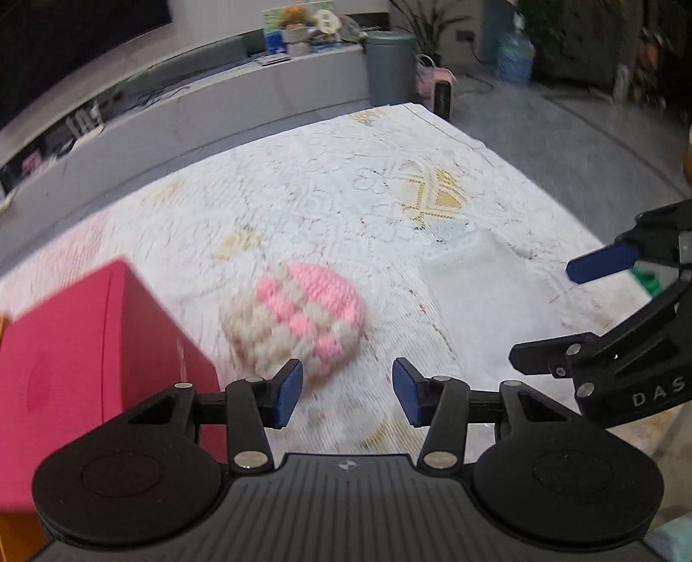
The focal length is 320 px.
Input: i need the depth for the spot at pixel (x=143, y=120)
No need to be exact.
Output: 43 in
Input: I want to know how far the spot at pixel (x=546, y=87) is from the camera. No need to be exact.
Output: 68 in
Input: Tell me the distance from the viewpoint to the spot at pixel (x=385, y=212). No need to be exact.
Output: 12 in
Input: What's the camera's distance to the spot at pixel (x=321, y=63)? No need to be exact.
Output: 50 in
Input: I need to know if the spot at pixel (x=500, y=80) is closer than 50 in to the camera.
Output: no
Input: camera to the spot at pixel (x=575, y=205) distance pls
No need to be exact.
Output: 35 in
